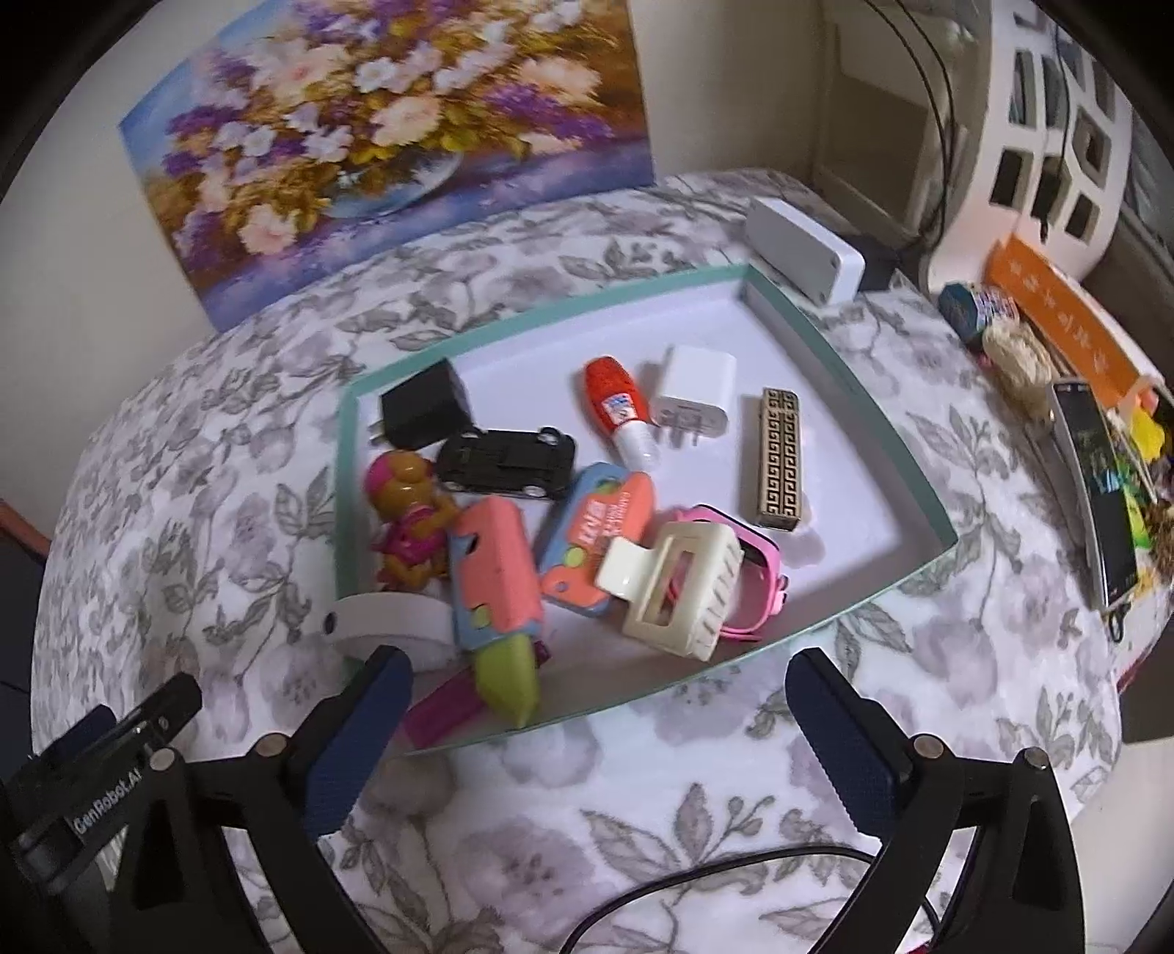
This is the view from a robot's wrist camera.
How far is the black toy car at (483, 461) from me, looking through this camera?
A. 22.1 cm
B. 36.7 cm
A
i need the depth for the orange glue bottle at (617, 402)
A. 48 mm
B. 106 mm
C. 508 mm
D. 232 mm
D
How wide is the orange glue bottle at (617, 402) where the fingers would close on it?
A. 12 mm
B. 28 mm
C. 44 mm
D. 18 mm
B
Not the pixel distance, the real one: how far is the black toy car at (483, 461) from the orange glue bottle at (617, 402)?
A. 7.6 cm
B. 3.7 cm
A
